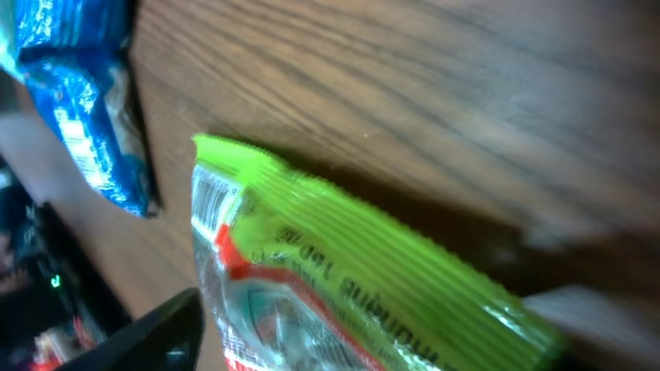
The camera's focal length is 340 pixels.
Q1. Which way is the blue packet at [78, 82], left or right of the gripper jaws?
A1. left

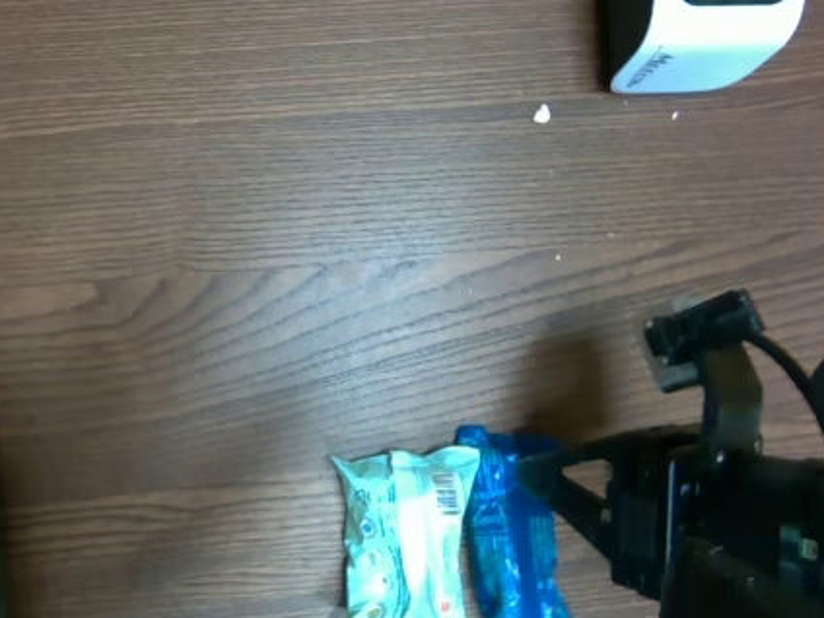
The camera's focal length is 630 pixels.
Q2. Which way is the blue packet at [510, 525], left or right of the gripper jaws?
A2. right

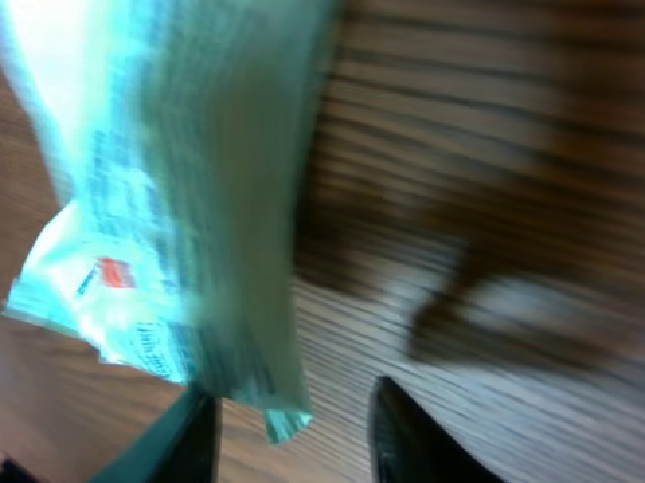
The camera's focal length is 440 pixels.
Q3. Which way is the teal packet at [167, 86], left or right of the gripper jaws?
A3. left

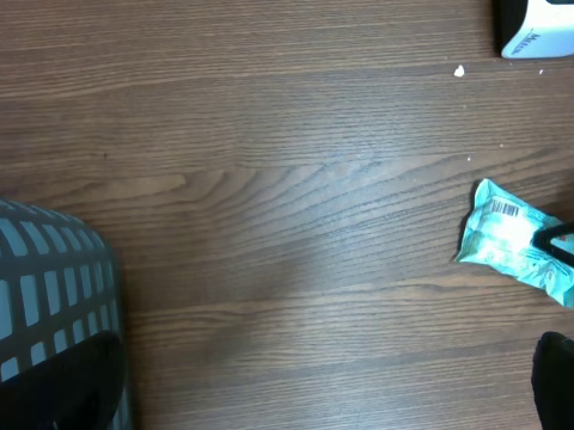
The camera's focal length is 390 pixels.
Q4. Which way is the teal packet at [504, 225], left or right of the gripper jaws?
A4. right

